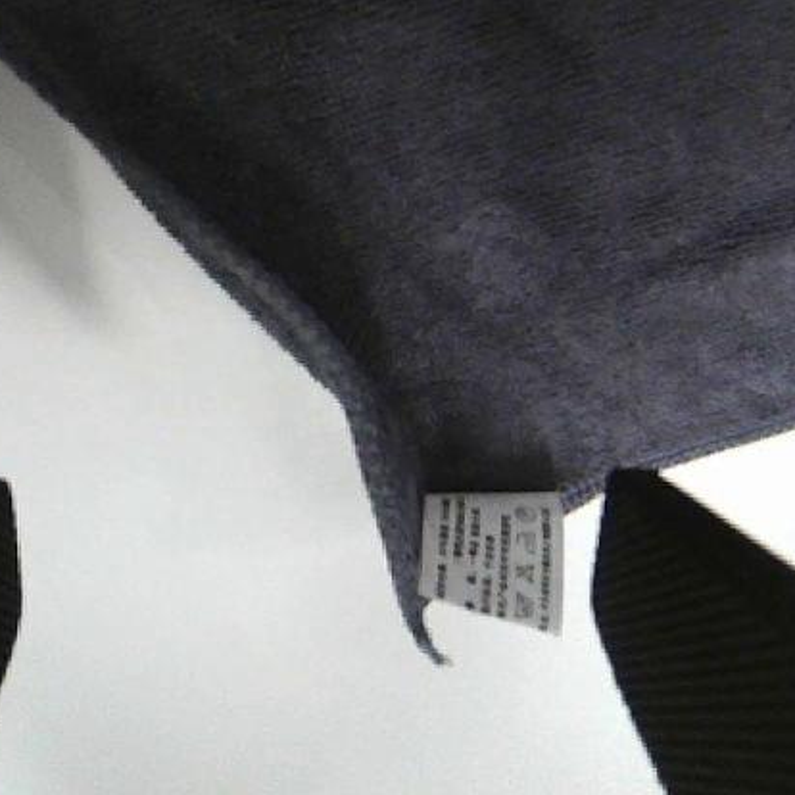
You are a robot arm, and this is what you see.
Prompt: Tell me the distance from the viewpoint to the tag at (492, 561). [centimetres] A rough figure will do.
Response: That's 17 centimetres.

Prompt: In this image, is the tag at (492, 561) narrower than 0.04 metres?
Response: Yes

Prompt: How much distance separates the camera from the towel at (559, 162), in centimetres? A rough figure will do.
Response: Somewhere near 15 centimetres.

